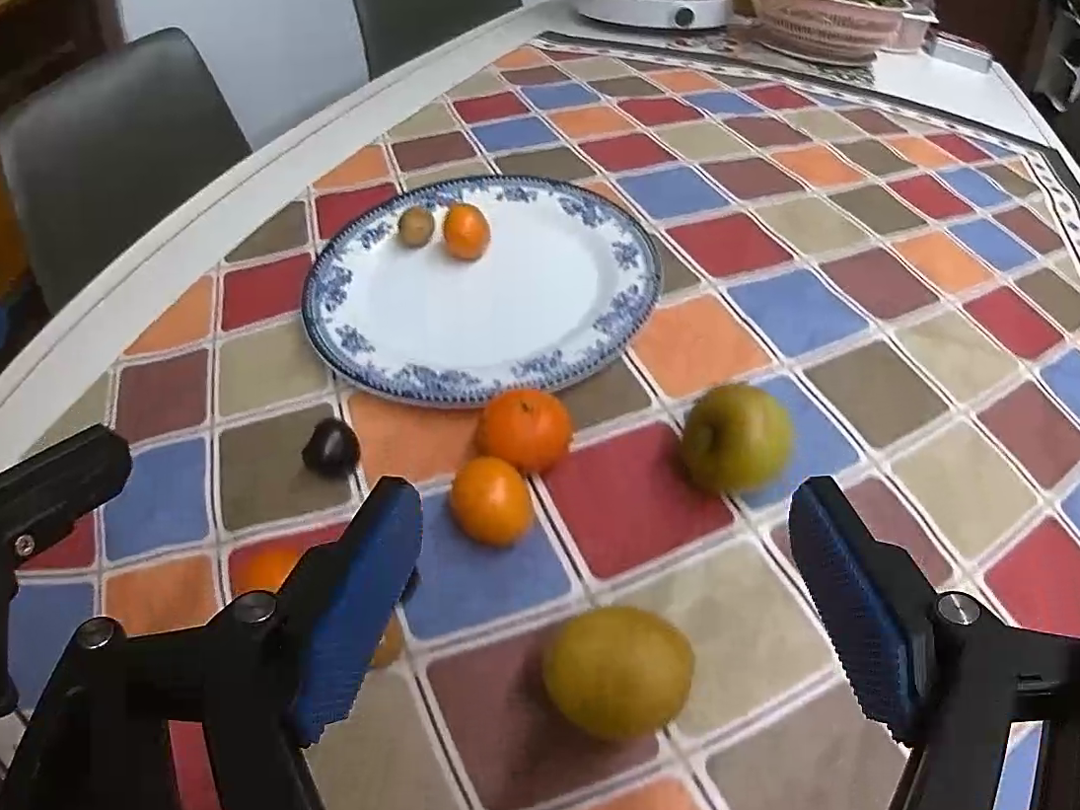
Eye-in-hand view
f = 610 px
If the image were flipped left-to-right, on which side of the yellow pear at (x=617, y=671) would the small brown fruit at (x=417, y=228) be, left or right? Right.
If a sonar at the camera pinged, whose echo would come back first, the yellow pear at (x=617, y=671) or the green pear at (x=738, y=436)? The yellow pear.
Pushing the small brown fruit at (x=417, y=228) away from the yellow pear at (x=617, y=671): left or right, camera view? Left.
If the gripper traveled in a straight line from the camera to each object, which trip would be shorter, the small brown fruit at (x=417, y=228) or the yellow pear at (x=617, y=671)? The yellow pear.
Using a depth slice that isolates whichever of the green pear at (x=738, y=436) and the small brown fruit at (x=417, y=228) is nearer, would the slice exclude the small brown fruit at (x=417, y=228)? Yes.
